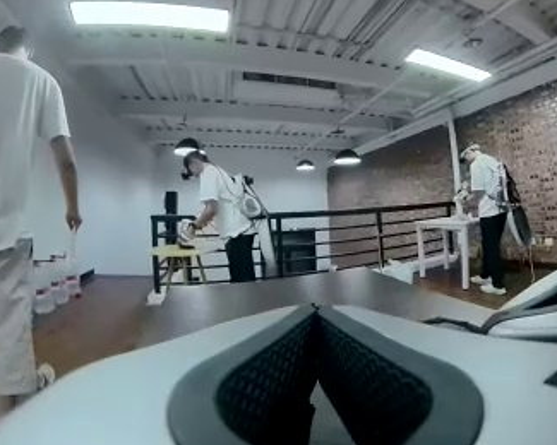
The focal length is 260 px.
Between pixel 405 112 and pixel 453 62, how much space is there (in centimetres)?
243.6

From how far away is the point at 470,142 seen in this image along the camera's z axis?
343.0 cm

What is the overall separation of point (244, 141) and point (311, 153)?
163.5 centimetres

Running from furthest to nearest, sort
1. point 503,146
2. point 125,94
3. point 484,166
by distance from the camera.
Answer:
point 125,94
point 503,146
point 484,166

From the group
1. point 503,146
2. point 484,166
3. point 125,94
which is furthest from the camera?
point 125,94

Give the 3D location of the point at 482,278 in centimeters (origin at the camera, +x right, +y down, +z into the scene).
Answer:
(240.6, 78.3, 260.6)

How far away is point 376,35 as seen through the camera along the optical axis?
7.989 feet

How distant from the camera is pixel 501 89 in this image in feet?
8.784

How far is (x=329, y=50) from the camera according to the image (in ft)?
9.358

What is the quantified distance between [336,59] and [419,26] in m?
1.165

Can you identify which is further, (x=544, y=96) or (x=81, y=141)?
(x=81, y=141)

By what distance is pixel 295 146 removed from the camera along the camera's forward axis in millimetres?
5951

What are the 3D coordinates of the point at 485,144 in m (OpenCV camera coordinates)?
(3.229, -1.115, 3.158)

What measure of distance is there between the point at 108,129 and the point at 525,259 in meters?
6.754

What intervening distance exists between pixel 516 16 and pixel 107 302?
5.495 meters

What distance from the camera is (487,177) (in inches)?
82.44

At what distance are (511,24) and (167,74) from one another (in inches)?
177.13

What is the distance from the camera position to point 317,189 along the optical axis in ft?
20.175

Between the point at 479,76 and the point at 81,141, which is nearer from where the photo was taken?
the point at 479,76

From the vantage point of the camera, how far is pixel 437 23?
203.1 cm

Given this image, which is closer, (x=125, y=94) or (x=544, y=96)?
(x=544, y=96)

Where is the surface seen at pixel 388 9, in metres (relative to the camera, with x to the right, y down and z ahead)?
(1.086, -2.186, 1.958)

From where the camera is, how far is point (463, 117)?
3.476 meters
